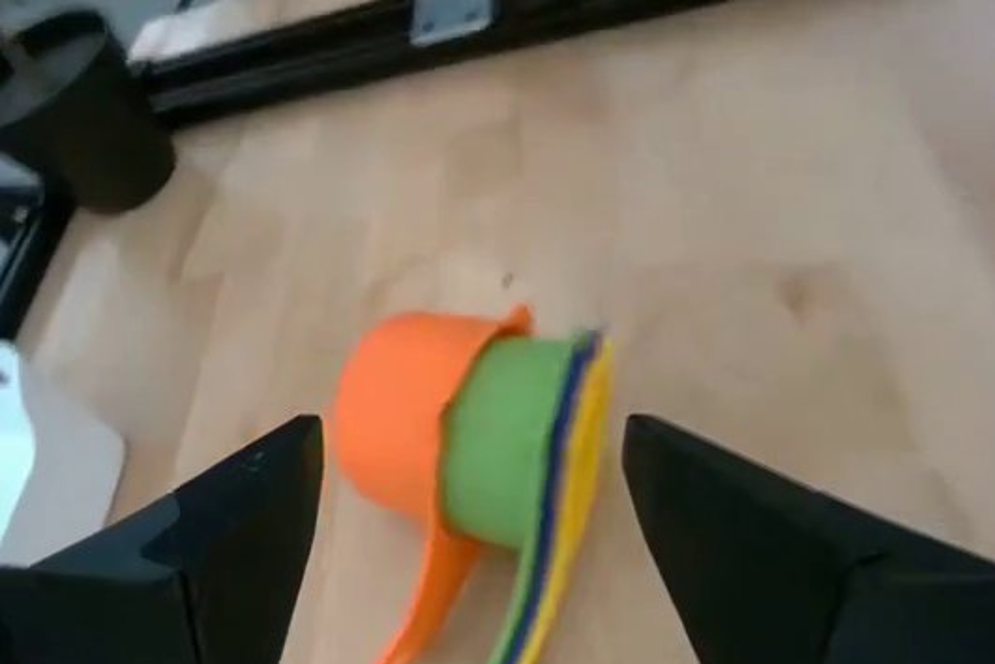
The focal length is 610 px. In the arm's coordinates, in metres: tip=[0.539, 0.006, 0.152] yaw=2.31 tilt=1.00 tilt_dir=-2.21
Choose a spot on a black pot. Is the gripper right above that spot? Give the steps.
Black pot: at (68, 120)
Where the gripper would land: (556, 595)
Gap right in the picture: about -0.259 m
Gap up in the picture: about 0.285 m
Picture right, in the arm's axes = (cos(yaw), sin(yaw)) = (cos(2.31), sin(2.31)) = (-0.674, 0.739)
Picture up, in the arm's axes = (-sin(yaw), cos(yaw)) = (-0.739, -0.674)
Move = gap right * picture right + gap up * picture up = -0.259 * (-0.674, 0.739) + 0.285 * (-0.739, -0.674) = (-0.036, -0.383) m
Goal = tip + move = (0.539, 0.006) + (-0.036, -0.383) = (0.503, -0.377) m
Distance to move = sqrt((-0.036)^2 + (-0.383)^2) = 0.385 m
Lined up (within 0.02 m)? 0.385 >= 0.02, so no
